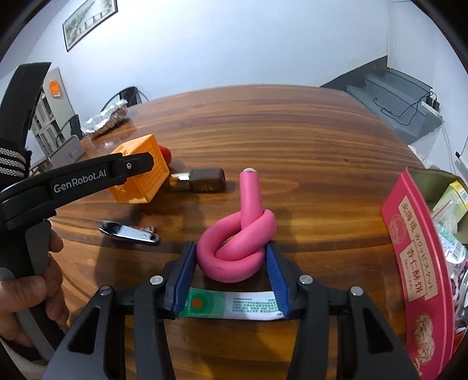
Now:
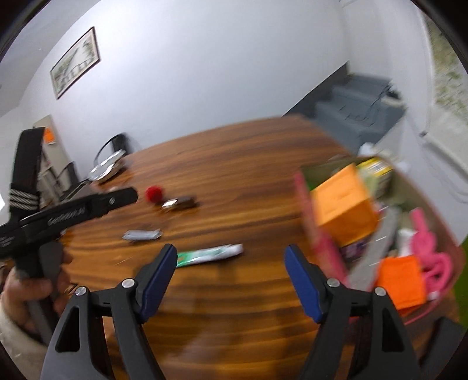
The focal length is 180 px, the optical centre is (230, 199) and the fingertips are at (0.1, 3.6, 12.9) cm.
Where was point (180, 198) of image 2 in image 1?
[198, 170]
